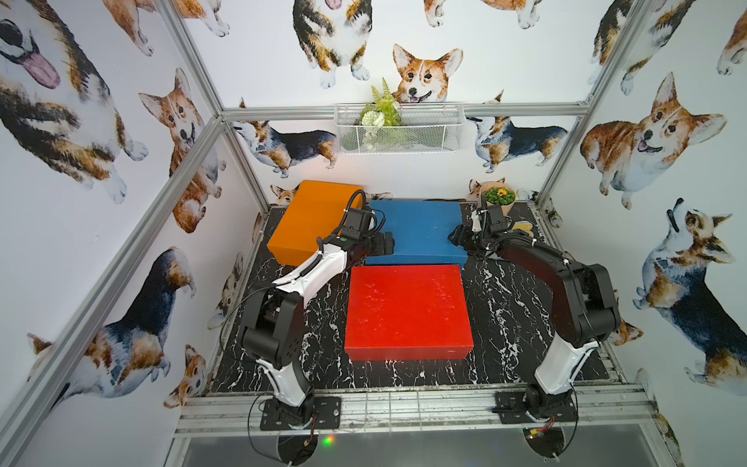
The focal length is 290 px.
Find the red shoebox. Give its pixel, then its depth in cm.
(423, 312), 79.2 cm
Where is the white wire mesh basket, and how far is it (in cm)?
(362, 128), 85.5 cm
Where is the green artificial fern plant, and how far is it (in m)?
(383, 112), 0.840 m
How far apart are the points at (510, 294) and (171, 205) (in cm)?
99.8
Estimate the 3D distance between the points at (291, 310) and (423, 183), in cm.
87.0
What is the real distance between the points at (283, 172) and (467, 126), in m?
0.724
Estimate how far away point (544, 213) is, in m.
1.274
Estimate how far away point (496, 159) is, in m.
1.132
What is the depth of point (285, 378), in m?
0.544
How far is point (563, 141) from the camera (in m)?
1.060
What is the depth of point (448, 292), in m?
0.852
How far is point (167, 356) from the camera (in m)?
0.705
